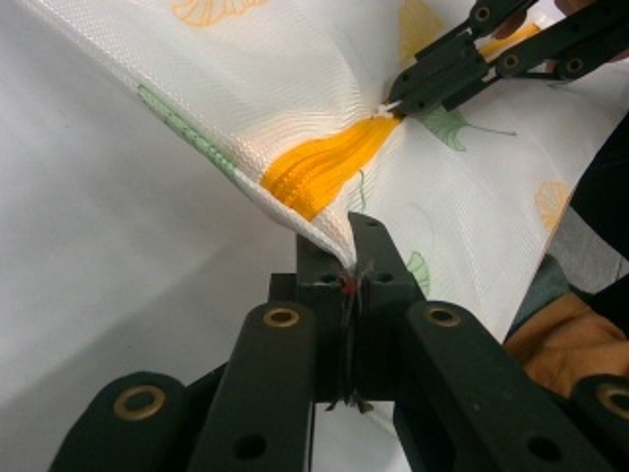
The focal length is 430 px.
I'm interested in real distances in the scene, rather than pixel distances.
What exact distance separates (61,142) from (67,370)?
2.78 inches

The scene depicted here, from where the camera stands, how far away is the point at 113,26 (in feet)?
0.479

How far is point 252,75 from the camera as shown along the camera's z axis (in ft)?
0.591

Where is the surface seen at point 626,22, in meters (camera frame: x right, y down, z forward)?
(0.122, -0.084, 0.172)

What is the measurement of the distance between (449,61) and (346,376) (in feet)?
0.570

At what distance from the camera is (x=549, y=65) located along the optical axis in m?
0.198

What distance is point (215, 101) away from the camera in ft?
0.539

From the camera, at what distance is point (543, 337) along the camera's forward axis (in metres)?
0.405

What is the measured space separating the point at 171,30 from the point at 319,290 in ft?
0.449

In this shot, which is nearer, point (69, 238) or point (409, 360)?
point (409, 360)

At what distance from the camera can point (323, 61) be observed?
0.670ft

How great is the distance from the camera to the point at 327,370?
82 mm

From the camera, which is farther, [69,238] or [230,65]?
[230,65]

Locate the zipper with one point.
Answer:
[323,168]

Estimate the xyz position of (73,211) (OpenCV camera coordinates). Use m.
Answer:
(-0.073, -0.007, 0.126)

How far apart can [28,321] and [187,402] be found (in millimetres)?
79

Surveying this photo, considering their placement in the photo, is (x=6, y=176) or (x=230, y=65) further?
(x=230, y=65)

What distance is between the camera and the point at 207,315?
13.8 centimetres
